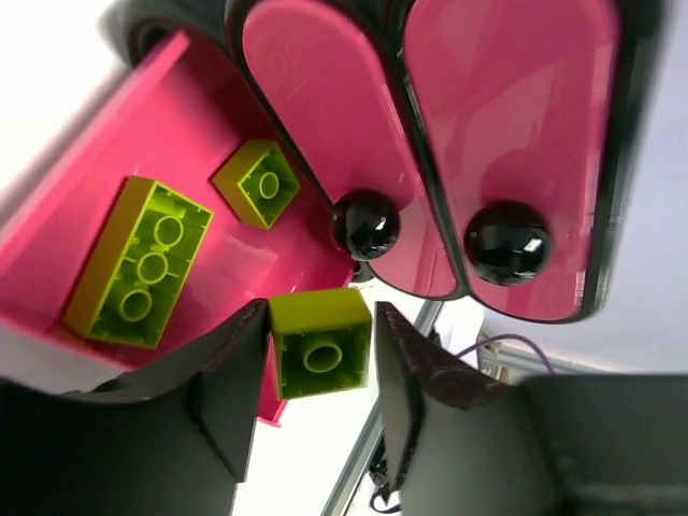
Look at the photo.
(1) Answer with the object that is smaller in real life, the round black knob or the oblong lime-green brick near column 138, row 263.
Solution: the round black knob
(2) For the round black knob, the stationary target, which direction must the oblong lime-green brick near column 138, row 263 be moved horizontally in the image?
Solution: right
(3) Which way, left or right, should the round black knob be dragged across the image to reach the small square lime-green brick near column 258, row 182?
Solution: left
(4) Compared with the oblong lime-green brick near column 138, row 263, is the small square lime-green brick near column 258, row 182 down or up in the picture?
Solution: up
